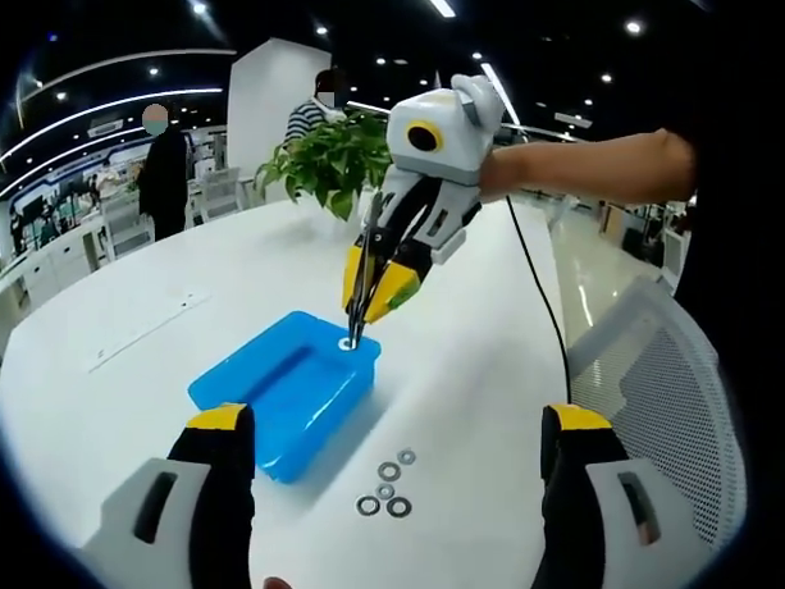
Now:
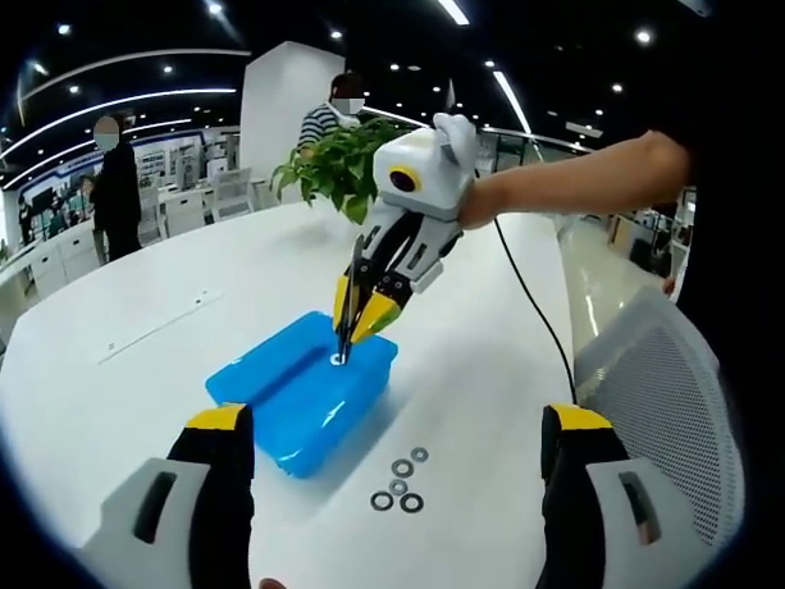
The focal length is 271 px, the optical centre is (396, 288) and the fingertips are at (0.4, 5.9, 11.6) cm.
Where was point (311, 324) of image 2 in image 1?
[295, 323]
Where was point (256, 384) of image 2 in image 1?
[242, 386]
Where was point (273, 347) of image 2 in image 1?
[257, 348]
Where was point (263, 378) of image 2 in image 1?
[248, 379]
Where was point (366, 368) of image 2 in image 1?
[353, 366]
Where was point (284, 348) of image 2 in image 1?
[269, 349]
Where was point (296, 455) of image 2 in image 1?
[277, 461]
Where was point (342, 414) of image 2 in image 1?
[326, 416]
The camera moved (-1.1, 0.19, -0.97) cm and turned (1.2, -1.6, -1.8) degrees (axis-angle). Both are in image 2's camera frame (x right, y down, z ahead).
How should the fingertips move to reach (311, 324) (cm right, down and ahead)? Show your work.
In image 1: (295, 323)
Lens distortion: too large to triangulate
Depth by eye ≈ 31.5 cm
Right of the camera ≈ -10.2 cm
Down from the camera ≈ 4.4 cm
Offset = (right, down, depth) - fingertips = (-10.2, 4.4, 31.5) - (0.4, 5.9, 11.6) = (-10.6, -1.5, 19.9) cm
Would closing now pinch that exact spot? no
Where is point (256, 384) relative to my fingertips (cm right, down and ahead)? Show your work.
In image 1: (242, 386)
Lens distortion: too large to triangulate
Depth by eye ≈ 24.9 cm
Right of the camera ≈ -14.9 cm
Down from the camera ≈ 10.4 cm
Offset = (right, down, depth) - fingertips = (-14.9, 10.4, 24.9) - (0.4, 5.9, 11.6) = (-15.3, 4.5, 13.3) cm
Would closing now pinch that exact spot? no
